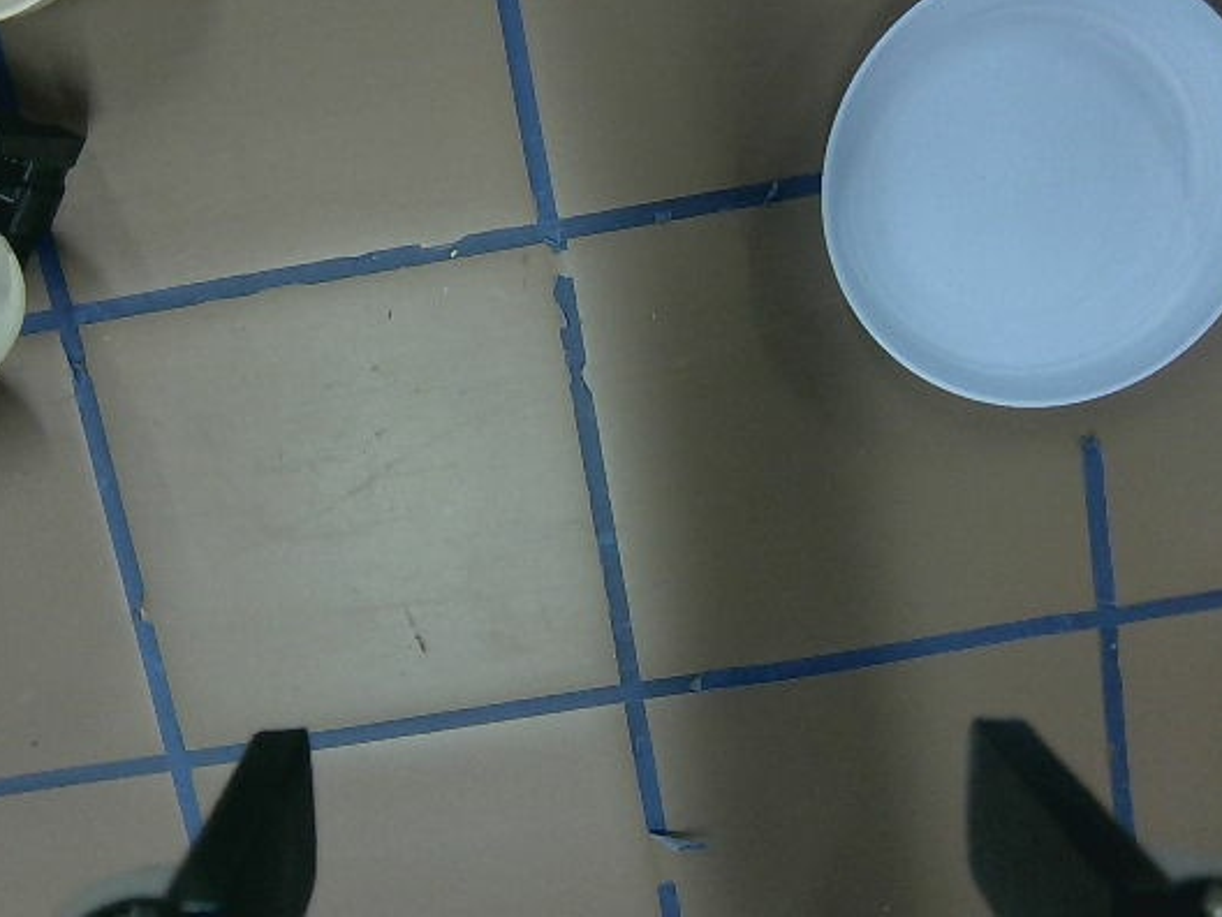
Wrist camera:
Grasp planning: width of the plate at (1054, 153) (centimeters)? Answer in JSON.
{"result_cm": 19.9}
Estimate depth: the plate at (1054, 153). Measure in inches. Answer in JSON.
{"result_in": 19.3}
